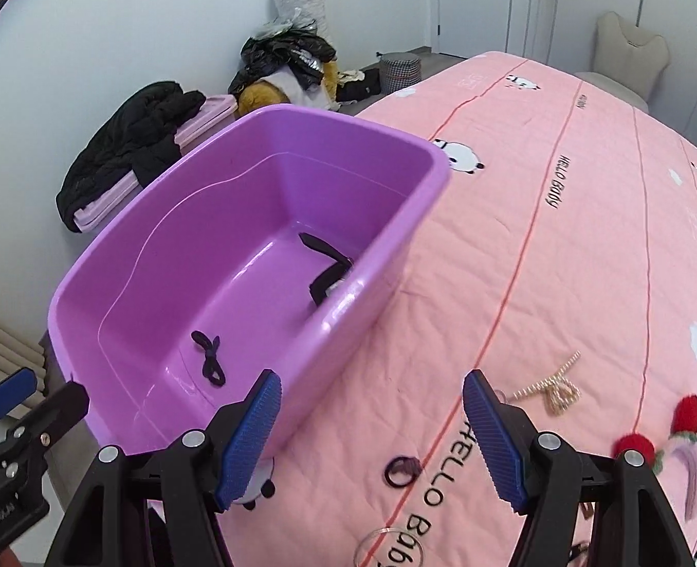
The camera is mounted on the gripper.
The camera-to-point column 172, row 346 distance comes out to 36.9 cm.
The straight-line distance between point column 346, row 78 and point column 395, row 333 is 189.0 cm.
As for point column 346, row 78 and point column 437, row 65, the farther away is point column 437, row 65.
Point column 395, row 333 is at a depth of 36.8 cm.
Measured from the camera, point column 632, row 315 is 33.1 cm away.
